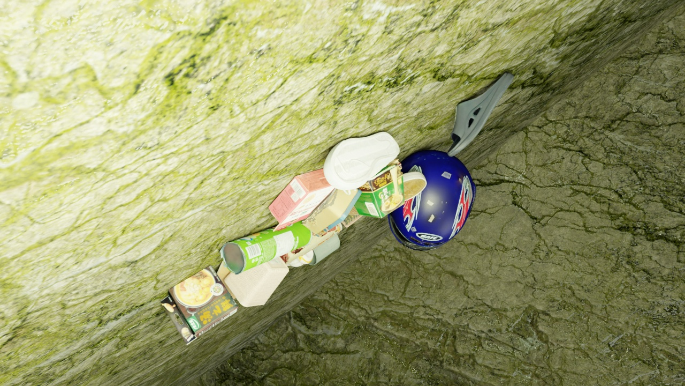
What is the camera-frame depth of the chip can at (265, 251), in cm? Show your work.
Edge pixels: (223, 261), (306, 227)
Actual size across the view ≈ 19.9 cm
Size in pixels = √((306 - 223)² + (261 - 227)²) = 90 px
Focal length ≈ 490 px
Depth = focal length × actual size / size in pixels = 490 × 19.9 / 90 = 108.3 cm
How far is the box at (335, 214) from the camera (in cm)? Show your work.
Edge pixels: (312, 233), (357, 189)
Actual size across the view ≈ 14.0 cm
Size in pixels = √((357 - 312)² + (233 - 189)²) = 63 px
Depth = focal length × actual size / size in pixels = 490 × 14.0 / 63 = 108.9 cm
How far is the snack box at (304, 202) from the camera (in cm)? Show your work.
Edge pixels: (325, 177), (274, 229)
Actual size across the view ≈ 14.6 cm
Size in pixels = √((325 - 274)² + (229 - 177)²) = 73 px
Depth = focal length × actual size / size in pixels = 490 × 14.6 / 73 = 98.0 cm
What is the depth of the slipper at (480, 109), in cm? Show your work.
Edge pixels: (504, 73), (450, 156)
Actual size across the view ≈ 25.6 cm
Size in pixels = √((504 - 450)² + (156 - 73)²) = 99 px
Depth = focal length × actual size / size in pixels = 490 × 25.6 / 99 = 126.7 cm
